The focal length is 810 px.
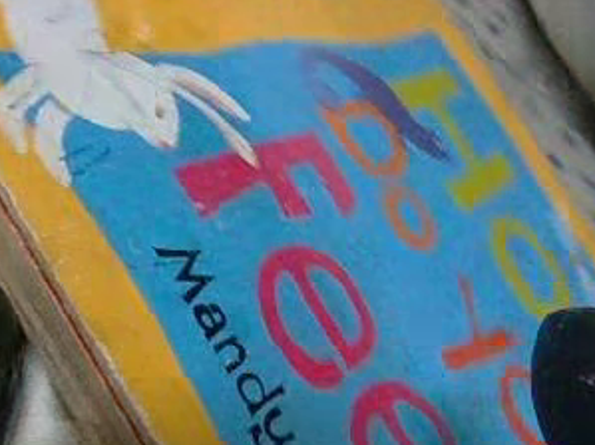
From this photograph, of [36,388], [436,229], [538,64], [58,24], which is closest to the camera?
[36,388]

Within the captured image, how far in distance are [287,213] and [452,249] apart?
0.137 ft

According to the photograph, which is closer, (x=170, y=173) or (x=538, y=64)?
(x=170, y=173)

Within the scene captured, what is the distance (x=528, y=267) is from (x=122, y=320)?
0.342 ft

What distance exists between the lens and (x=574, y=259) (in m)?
0.192

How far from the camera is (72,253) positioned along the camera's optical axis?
0.096 m

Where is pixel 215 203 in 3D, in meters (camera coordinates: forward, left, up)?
(0.117, 0.012, 0.003)

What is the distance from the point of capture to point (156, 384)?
3.66 inches

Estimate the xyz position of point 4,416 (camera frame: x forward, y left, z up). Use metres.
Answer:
(0.091, 0.034, -0.023)

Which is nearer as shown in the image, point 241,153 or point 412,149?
point 241,153

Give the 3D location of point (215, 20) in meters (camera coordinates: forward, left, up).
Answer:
(0.145, 0.015, 0.036)

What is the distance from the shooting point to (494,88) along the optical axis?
0.215 m

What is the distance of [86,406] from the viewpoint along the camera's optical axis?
0.306 feet

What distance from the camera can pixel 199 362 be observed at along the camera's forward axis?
0.324 ft

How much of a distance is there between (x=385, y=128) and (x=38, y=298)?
0.090m

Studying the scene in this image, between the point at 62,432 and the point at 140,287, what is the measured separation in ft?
0.066

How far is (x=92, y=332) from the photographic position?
92 mm

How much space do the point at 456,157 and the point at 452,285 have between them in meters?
0.040

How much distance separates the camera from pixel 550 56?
30.0cm

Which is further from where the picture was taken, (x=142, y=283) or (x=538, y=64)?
(x=538, y=64)

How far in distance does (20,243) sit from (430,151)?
0.326 ft

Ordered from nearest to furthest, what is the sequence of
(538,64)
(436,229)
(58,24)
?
1. (58,24)
2. (436,229)
3. (538,64)

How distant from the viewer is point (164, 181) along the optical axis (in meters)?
0.113
